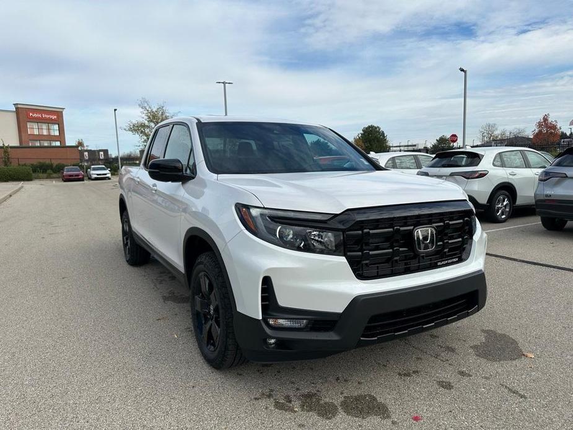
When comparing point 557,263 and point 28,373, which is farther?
point 557,263

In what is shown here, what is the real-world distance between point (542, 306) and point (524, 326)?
61cm

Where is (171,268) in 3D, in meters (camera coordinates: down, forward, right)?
(0.48, 3.86, -1.03)

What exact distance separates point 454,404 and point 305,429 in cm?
92

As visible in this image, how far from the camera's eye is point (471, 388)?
271cm

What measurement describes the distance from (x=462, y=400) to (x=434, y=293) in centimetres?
67

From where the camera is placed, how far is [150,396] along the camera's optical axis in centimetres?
269

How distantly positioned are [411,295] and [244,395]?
47.5 inches

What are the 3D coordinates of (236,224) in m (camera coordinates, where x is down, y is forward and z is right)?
(0.06, 2.54, -0.30)

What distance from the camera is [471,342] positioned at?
333 cm

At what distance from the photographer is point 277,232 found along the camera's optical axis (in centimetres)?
242

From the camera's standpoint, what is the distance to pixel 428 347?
3275mm

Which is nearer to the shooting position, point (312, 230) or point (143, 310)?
point (312, 230)

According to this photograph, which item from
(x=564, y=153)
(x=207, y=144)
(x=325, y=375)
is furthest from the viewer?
(x=564, y=153)

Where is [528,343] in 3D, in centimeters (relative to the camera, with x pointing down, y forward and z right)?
(99, 331, 186)

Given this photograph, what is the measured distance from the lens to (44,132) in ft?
236

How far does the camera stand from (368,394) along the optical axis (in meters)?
2.67

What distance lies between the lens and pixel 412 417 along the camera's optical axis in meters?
2.43

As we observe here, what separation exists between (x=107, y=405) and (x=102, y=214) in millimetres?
10295

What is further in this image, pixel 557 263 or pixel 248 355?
pixel 557 263

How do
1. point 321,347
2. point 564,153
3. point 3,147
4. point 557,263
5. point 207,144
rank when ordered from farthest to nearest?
point 3,147 → point 564,153 → point 557,263 → point 207,144 → point 321,347

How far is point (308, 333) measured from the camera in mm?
2408

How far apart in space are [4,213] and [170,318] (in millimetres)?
11493
